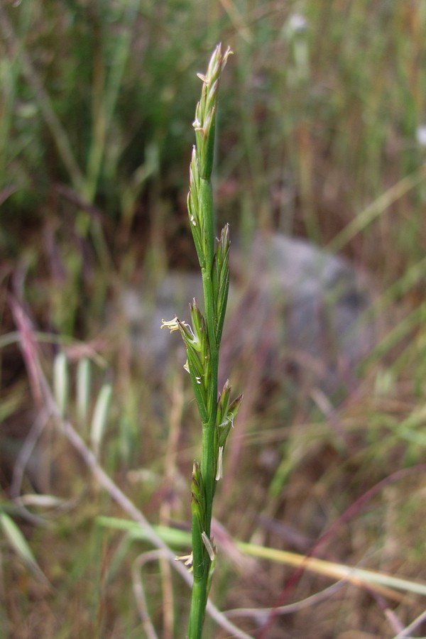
Operator: How far is pixel (390, 99) located from the gray rock near (268, 314) (millimeters)?
Robot: Around 216 mm.
Operator: Compared with pixel (296, 300), is pixel (203, 478) farther from the camera? True or false?
Robot: false
Operator: How far from the camera would you say the gray rock near (268, 314) is (millimeters)?
Robot: I'd say 547 mm.
Operator: Would pixel (390, 99) be farther from the viewpoint than pixel (104, 329)? True or false?
Robot: true
Operator: If you stretched a string from pixel (203, 478) straight to pixel (104, 329), how long would it be (millimeters)?
Robot: approx 296 mm
